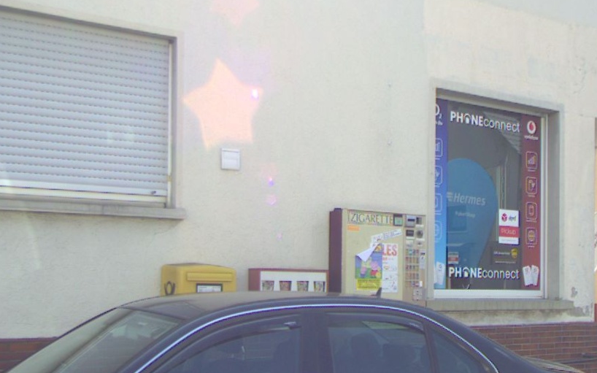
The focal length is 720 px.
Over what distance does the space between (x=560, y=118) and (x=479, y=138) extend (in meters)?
4.00

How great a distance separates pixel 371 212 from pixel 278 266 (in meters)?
1.00

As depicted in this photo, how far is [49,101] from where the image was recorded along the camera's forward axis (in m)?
5.49

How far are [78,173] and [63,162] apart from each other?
135 millimetres

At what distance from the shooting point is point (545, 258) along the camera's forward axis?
8069 mm

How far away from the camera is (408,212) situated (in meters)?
6.72

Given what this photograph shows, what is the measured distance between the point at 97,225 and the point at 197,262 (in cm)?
81

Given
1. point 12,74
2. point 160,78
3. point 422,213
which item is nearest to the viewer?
point 12,74

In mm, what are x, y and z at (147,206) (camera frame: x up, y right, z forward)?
(-156, -1188, 5628)

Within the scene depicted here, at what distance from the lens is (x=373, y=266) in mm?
6401

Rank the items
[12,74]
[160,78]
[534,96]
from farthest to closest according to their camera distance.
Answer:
[534,96]
[160,78]
[12,74]

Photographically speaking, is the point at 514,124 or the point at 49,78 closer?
the point at 49,78

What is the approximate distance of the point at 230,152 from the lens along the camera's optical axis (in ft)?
20.0

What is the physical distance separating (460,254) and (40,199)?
4662 millimetres

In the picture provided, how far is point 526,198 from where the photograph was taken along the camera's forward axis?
820 cm

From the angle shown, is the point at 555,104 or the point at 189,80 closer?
the point at 189,80

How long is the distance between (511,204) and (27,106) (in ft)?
19.0

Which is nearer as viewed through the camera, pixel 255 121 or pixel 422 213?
pixel 255 121

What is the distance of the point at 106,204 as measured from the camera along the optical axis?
5457 mm

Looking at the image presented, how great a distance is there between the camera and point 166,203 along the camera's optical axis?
18.8 feet

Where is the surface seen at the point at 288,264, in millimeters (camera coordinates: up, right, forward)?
(-643, -86, 6087)

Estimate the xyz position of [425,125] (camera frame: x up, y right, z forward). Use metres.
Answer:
(0.57, 1.25, 7.20)

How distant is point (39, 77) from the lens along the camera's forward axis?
551 centimetres
